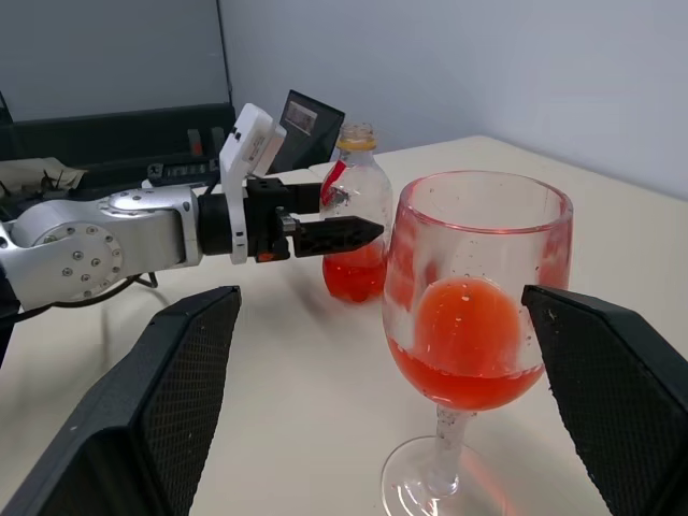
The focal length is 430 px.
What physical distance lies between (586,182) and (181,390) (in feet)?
2.35

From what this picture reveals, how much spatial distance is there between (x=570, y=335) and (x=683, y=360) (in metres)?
0.02

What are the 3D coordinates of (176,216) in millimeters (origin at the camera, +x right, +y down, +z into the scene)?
(-116, -31, 302)

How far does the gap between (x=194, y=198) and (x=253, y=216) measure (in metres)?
0.04

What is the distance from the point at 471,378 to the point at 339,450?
13.7 cm

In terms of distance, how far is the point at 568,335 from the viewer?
0.280ft

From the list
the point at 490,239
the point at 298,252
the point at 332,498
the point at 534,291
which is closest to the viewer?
the point at 534,291

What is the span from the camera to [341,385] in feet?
0.98

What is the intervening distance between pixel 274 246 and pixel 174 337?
0.857 feet

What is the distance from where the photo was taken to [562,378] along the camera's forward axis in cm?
8.8

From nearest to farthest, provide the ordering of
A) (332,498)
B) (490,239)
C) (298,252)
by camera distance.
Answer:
1. (490,239)
2. (332,498)
3. (298,252)

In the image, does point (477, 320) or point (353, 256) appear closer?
point (477, 320)

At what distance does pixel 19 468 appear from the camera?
0.818 feet

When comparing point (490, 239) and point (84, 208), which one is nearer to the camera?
point (490, 239)

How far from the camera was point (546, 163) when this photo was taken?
71.3 centimetres

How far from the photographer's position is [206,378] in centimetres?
8.0

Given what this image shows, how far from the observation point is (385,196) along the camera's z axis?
1.136ft

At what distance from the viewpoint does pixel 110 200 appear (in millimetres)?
297

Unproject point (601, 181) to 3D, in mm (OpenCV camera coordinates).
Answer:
(406, -122, 646)

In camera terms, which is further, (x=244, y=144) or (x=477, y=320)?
(x=244, y=144)

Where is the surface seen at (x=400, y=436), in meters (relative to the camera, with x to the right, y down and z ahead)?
(0.038, 0.110, 0.261)

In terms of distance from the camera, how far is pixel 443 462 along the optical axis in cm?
21.9

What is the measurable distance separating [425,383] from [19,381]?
1.002 feet
